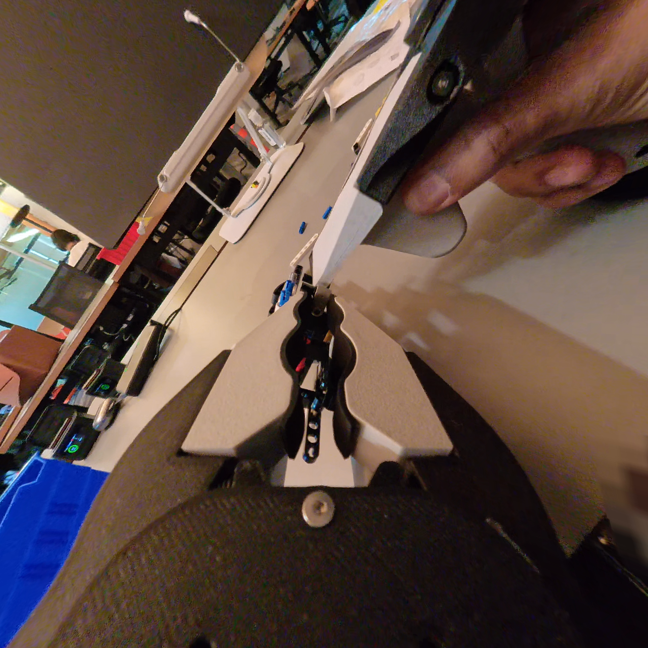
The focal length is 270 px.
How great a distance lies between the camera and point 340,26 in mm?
4043

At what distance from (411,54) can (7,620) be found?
43.0cm

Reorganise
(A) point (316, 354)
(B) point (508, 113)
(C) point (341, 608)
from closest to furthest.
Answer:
(C) point (341, 608) < (B) point (508, 113) < (A) point (316, 354)

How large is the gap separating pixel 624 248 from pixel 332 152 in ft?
1.207

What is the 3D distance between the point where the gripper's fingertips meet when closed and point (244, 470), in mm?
106

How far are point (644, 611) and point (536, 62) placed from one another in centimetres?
16.6

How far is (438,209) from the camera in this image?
10.9cm

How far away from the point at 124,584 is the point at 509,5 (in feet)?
0.462

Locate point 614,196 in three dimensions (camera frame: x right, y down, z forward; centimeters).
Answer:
(14.0, -6.1, 13.1)

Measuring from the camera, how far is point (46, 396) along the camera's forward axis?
68.14 inches

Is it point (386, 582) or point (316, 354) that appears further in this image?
point (316, 354)

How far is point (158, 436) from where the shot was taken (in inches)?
2.63

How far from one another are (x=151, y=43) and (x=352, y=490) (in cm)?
57.3

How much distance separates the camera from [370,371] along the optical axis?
8.7cm

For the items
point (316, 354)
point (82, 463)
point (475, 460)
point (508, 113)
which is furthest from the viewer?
point (82, 463)

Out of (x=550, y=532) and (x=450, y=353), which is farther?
(x=450, y=353)

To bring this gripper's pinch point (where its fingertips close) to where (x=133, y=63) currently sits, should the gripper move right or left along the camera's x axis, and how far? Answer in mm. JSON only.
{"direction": "left", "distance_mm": 259}

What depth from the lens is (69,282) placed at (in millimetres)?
2064

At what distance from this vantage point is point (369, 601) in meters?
0.040

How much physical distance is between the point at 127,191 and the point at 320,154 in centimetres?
29.2

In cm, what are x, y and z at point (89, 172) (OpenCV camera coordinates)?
(-33.6, -21.6, 38.9)

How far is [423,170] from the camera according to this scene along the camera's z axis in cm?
10.0

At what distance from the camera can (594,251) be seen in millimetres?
127

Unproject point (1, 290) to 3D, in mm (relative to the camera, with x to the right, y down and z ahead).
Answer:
(-5208, -537, 4390)

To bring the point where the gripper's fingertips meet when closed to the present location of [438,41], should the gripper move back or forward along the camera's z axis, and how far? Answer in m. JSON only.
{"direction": "back", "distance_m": 0.083}

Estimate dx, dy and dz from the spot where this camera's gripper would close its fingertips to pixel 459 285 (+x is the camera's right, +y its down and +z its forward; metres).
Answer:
(0.082, -0.009, 0.013)

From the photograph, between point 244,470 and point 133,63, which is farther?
point 133,63
